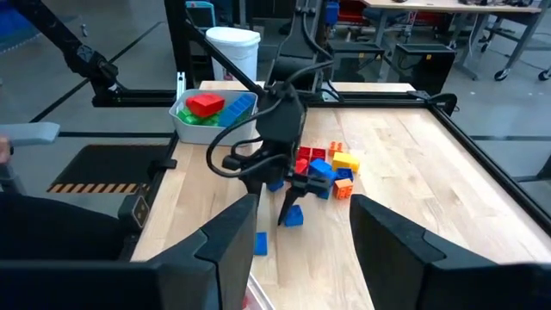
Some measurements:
The gripper is over the red block at (205, 103) and must go to the small orange block at (343, 184). Which way across the image should it move, left or right?
right

One person says the red block at (205, 103) is left of the small orange block at (343, 184) in the camera view; another says right. Which word did the correct person use: left or right?
left

Treating the picture as a map oriented with south at the top, which is further south: the small orange block at (343, 184) or the red block at (205, 103)?
the red block

